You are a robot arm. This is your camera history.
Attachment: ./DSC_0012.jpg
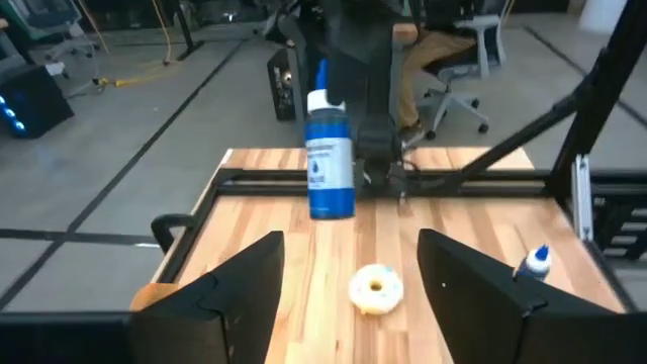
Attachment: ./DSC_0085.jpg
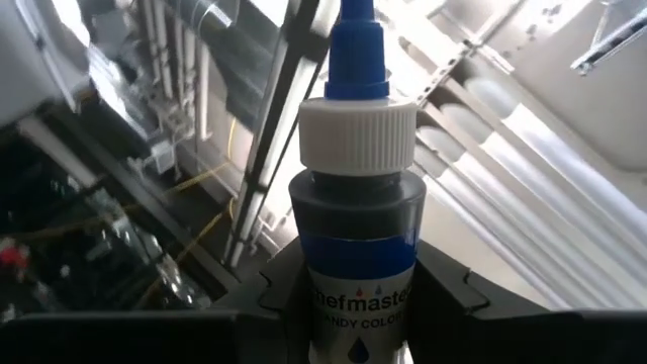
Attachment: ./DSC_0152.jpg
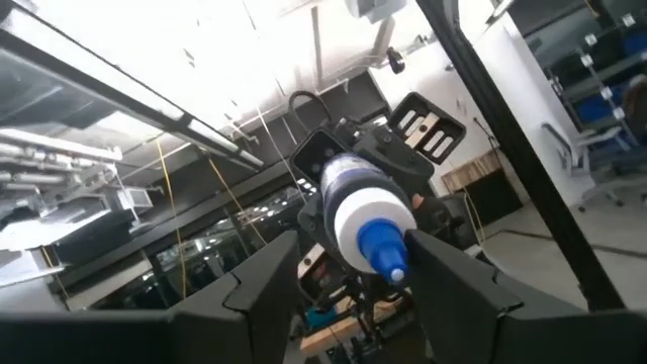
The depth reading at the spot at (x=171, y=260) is 483.9 cm.
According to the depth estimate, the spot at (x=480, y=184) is 493.8 cm from the camera.
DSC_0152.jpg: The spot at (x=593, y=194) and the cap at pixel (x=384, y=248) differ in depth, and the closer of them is the cap at pixel (x=384, y=248).
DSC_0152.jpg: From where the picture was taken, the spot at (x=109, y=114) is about 200.9 cm away.
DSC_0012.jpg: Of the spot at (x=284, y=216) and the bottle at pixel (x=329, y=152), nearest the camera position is the bottle at pixel (x=329, y=152).
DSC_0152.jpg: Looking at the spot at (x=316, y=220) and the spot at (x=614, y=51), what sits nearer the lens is the spot at (x=316, y=220).
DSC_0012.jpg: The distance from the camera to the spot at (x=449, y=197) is 69.4 cm.
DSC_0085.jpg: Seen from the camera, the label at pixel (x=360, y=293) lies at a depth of 7.5 cm.
